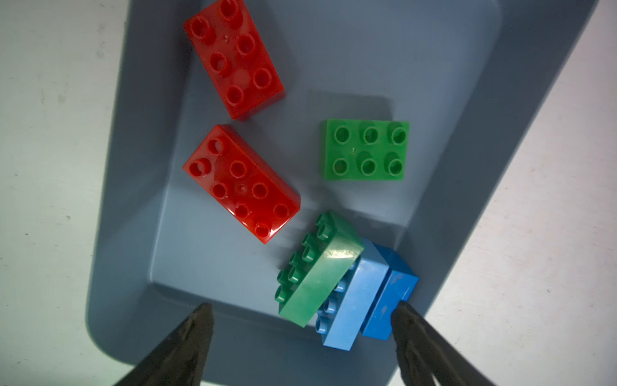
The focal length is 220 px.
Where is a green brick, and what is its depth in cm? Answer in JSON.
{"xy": [320, 267], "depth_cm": 12.5}
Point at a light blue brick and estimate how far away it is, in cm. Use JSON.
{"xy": [353, 301], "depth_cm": 13.4}
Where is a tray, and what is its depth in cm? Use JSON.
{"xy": [140, 167], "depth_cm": 11.7}
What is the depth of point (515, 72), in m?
0.12
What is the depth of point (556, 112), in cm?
14.8
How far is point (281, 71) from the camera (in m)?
0.13
